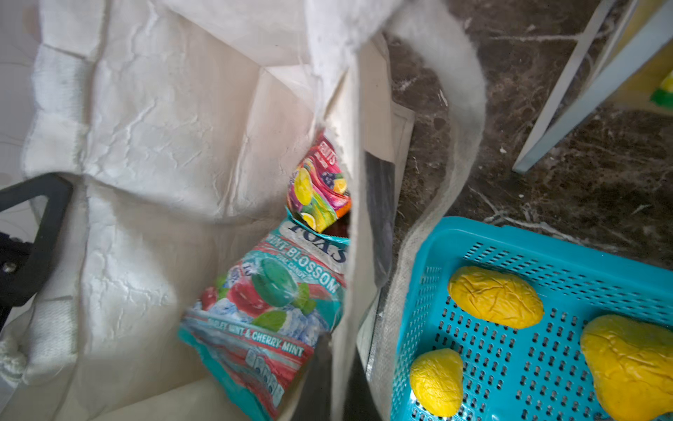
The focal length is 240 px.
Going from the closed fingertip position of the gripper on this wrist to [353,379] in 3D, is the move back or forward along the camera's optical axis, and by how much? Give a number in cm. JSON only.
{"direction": "back", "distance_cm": 2.7}

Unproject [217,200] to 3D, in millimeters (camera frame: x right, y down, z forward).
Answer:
(-129, -8, 255)

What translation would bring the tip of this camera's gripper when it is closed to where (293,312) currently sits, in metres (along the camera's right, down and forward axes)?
(-0.035, 0.032, 0.104)

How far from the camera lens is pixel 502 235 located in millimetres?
198

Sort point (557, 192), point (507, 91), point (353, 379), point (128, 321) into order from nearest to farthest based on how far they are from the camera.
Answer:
point (353, 379)
point (128, 321)
point (557, 192)
point (507, 91)

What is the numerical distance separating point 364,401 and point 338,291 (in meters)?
0.148

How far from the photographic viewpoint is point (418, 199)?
0.328 m

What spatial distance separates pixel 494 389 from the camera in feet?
0.870

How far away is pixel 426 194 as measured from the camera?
32.5 cm

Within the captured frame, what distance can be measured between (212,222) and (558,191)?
399 millimetres

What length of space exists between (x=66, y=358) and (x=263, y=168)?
0.722 ft

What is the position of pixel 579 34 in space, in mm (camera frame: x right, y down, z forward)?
(296, -199, 286)

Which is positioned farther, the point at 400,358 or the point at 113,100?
the point at 400,358

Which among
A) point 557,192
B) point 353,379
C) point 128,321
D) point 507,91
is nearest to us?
point 353,379

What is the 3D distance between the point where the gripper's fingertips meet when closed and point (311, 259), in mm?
127

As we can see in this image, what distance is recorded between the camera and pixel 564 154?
0.904ft

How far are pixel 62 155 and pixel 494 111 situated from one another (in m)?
0.431

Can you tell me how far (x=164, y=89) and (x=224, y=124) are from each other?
0.054m

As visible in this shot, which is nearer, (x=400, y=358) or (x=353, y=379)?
(x=353, y=379)

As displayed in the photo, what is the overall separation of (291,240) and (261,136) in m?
0.119

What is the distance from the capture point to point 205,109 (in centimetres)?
21.0

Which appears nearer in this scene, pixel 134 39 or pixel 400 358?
pixel 134 39

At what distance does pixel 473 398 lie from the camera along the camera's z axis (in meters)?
0.272

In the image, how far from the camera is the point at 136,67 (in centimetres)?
16.4

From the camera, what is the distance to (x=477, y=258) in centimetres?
25.8

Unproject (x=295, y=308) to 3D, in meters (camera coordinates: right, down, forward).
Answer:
(-0.035, 0.080, 0.200)

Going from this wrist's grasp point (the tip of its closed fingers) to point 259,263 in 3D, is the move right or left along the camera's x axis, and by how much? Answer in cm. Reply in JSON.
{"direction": "left", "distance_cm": 7.2}
